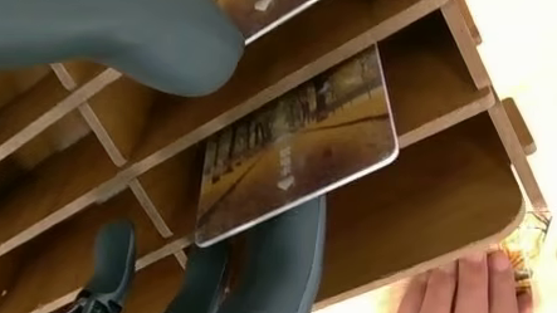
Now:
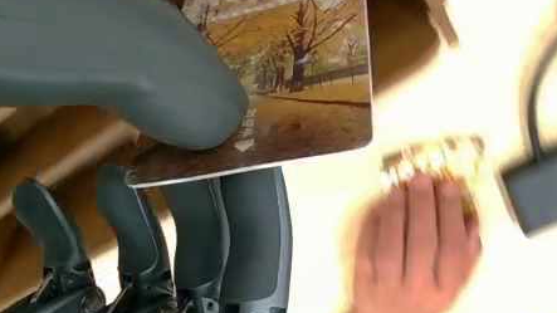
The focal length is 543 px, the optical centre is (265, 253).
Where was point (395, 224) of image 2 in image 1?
[442, 295]
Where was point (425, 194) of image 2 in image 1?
[477, 266]
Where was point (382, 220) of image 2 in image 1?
[428, 289]
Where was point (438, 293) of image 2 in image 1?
out of view
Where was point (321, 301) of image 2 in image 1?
out of view
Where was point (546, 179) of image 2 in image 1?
out of view
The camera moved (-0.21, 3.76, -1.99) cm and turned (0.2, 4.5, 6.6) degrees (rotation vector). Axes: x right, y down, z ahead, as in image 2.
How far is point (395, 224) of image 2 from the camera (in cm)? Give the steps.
Match in image 1: (442, 295)
Lens distortion: small
Corrected for the turn = (442, 295) rotated by (-0.2, -4.5, -6.6) degrees = (400, 278)
Disparity in y = 278 - 224 = 54 px
Pixels from centre = 278 - 253 = 25 px
Depth = (focal length * move down - pixels from centre * move ahead) / disparity = (543 * 3.76 - 25 * (-1.99)) / 54 = (2041.68 - (-49.75)) / 54 = 2091.43 / 54 = 38.7 cm
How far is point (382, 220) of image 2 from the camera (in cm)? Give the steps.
Match in image 1: (428, 289)
Lens distortion: small
Corrected for the turn = (428, 289) rotated by (-0.2, -4.5, -6.6) degrees = (386, 274)
Disparity in y = 274 - 220 = 54 px
Pixels from centre = 274 - 253 = 21 px
Depth = (focal length * move down - pixels from centre * move ahead) / disparity = (543 * 3.76 - 21 * (-1.99)) / 54 = (2041.68 - (-41.79)) / 54 = 2083.47 / 54 = 38.6 cm
